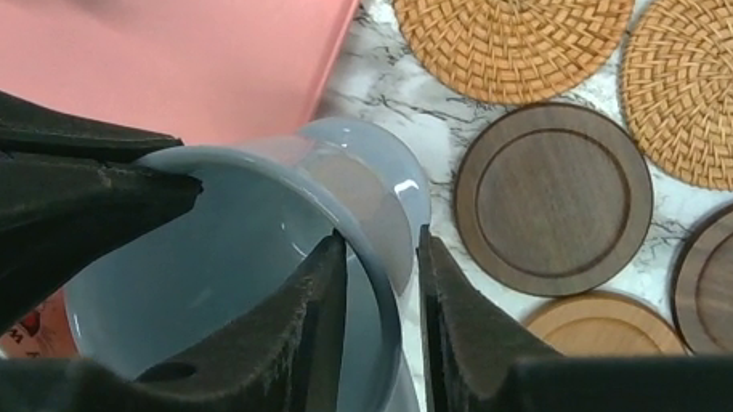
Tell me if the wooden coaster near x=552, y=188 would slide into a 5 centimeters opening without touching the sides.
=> no
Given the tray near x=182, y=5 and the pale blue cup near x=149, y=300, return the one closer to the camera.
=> the pale blue cup
